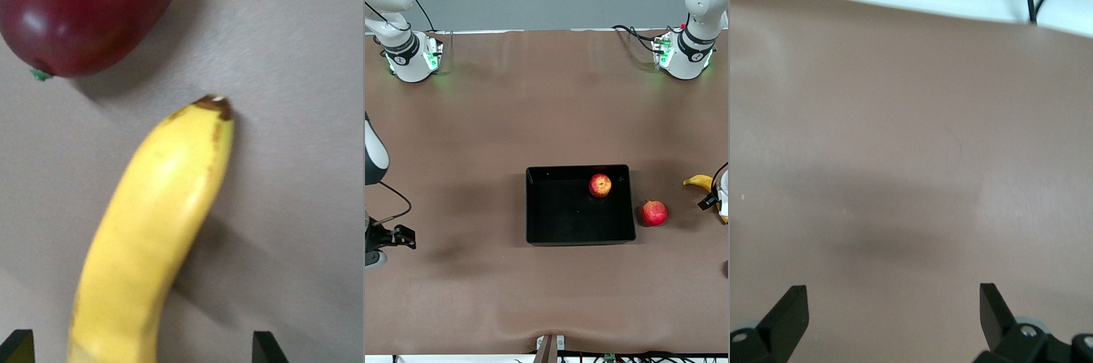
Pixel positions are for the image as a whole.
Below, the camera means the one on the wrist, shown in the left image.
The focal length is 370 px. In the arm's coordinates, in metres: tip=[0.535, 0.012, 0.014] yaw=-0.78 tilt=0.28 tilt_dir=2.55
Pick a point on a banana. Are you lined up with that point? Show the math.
Banana: at (145, 274)
Going straight down, the gripper lands at: (143, 351)
Error right in the picture ≈ 0.009 m
Error up in the picture ≈ 0.041 m
Picture right, in the arm's axes = (cos(yaw), sin(yaw)) = (cos(-0.78), sin(-0.78)) = (0.711, -0.703)
Picture up, in the arm's axes = (-sin(yaw), cos(yaw)) = (0.703, 0.711)
Move = error right · picture right + error up · picture up = 0.009 · (0.711, -0.703) + 0.041 · (0.703, 0.711) = (0.035, 0.023) m
New position = tip + move = (0.535, 0.012) + (0.035, 0.023) = (0.570, 0.035) m
Length of the move = √(0.035² + 0.023²) = 0.042 m
Lined up (within 0.02 m)? 0.042 ≥ 0.02, so no
